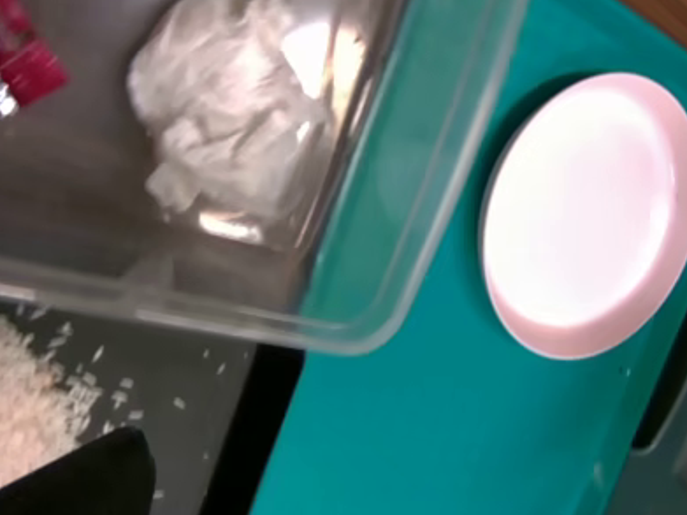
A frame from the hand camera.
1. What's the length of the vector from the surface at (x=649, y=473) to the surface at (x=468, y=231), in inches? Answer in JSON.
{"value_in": 10.1}
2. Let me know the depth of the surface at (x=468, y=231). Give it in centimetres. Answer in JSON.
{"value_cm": 33.9}
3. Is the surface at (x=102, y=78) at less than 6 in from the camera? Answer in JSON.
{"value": false}
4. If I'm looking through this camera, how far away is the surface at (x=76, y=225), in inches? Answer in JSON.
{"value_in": 10.2}
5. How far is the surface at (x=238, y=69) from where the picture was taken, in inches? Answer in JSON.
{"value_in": 8.6}
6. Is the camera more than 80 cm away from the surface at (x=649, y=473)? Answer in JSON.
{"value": false}
